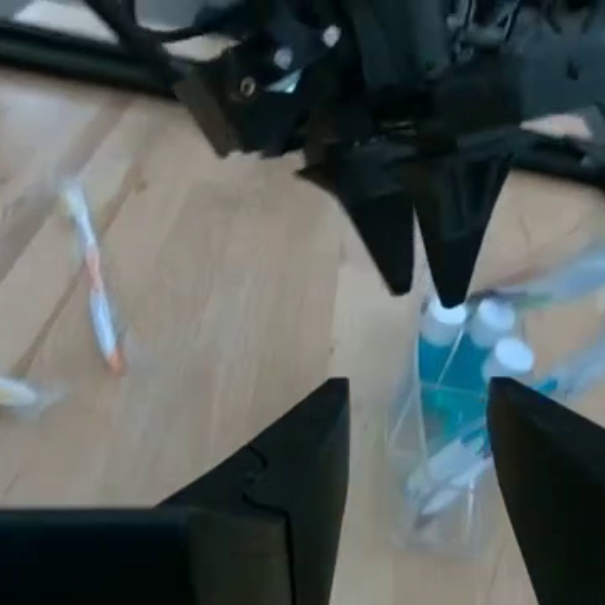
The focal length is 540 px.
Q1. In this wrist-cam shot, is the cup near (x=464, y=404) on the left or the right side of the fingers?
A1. From what I can see, right.

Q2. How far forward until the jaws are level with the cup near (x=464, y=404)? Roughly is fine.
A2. The cup near (x=464, y=404): 17 centimeters.

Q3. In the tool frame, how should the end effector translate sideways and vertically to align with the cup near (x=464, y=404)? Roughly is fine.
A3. Move the gripper 4 centimeters to the right and 10 centimeters down.

